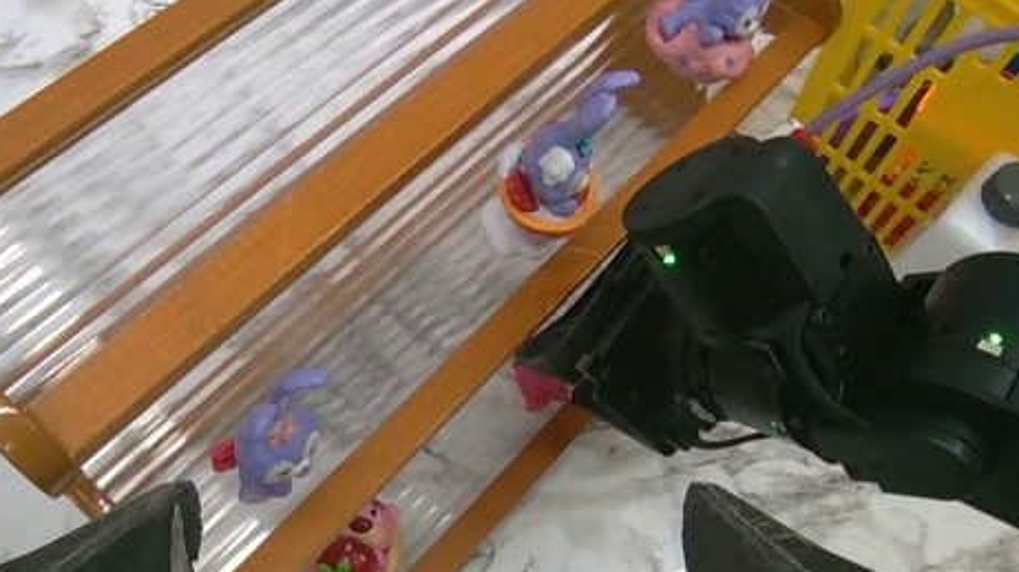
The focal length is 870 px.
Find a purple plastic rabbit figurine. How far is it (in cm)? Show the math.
Position in the image: (553, 164)
Opposite edges: (539, 203), (600, 76)
Apparent span = sqrt((600 - 539)**2 + (203 - 76)**2) = 141 px
True span ~ 5.9 cm
Depth = focal length * true span / apparent span = 870 * 5.9 / 141 = 36.4 cm
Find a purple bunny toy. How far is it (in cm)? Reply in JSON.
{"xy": [270, 447], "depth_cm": 32.7}
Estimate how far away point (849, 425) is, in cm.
29.7
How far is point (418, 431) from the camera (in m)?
0.39
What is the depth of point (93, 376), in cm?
24.4
